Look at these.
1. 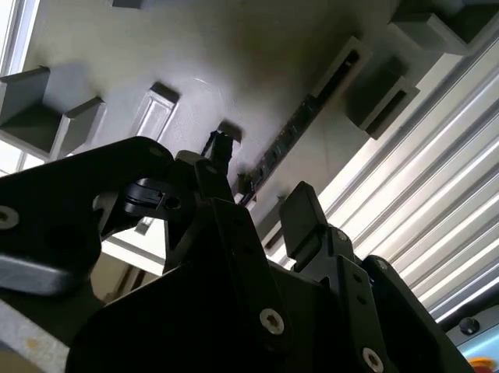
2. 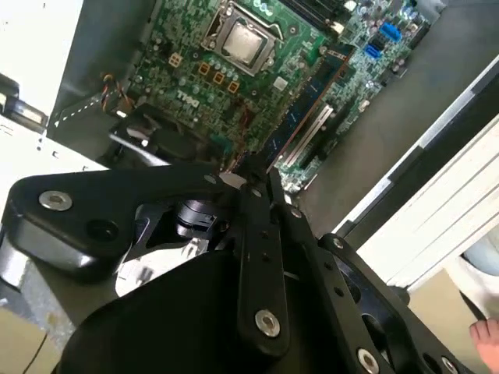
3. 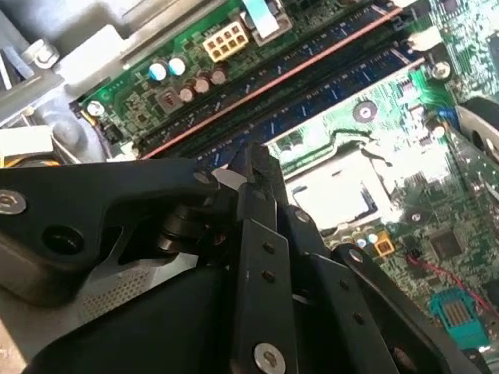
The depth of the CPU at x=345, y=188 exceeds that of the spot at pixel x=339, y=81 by 4.3 centimetres.
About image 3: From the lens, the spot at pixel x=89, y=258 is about 6.8 centimetres away.
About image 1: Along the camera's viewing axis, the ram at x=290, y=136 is 18.9 centimetres out.
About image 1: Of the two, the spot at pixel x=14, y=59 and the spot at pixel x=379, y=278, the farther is the spot at pixel x=14, y=59.
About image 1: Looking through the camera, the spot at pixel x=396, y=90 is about 16.9 centimetres away.
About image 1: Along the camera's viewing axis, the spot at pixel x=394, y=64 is 18.2 centimetres out.
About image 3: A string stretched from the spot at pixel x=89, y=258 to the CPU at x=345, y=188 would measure 17.3 centimetres.
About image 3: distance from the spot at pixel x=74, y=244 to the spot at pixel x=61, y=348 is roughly 2.0 centimetres
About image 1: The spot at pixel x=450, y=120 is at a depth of 20.6 centimetres.
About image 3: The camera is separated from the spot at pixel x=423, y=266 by 25.4 centimetres.
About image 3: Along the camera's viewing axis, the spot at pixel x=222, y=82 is 18.3 centimetres out.
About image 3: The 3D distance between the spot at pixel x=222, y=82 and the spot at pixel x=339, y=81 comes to 5.3 centimetres.
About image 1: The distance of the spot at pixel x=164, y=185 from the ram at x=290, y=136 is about 11.0 centimetres.
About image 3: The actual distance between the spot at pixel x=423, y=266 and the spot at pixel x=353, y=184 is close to 8.3 centimetres.
